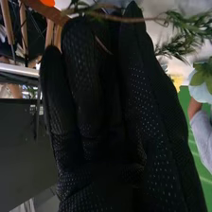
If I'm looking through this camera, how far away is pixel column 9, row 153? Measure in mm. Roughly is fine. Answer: 524 millimetres
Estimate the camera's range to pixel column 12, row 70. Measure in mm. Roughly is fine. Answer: 425 millimetres
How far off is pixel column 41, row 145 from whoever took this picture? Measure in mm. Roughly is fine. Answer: 648 millimetres
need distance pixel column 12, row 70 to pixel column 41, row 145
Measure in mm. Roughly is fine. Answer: 311 millimetres
